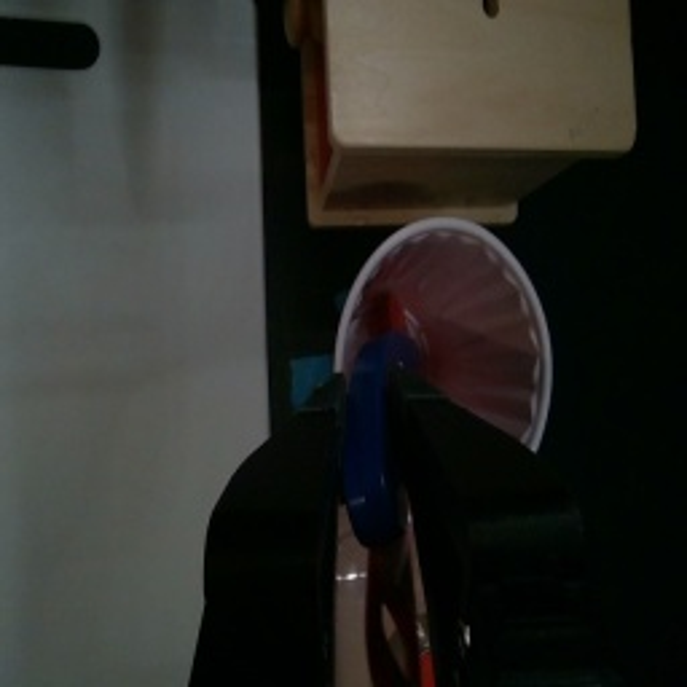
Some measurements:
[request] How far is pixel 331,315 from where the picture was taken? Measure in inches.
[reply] 10.7 inches
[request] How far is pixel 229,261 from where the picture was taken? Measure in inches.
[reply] 10.3 inches
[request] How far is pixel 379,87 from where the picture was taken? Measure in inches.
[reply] 7.0 inches
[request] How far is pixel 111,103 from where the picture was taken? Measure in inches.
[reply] 9.9 inches
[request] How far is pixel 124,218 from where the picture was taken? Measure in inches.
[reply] 9.8 inches
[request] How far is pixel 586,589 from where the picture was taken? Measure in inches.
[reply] 2.8 inches
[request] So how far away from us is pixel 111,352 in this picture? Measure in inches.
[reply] 9.6 inches
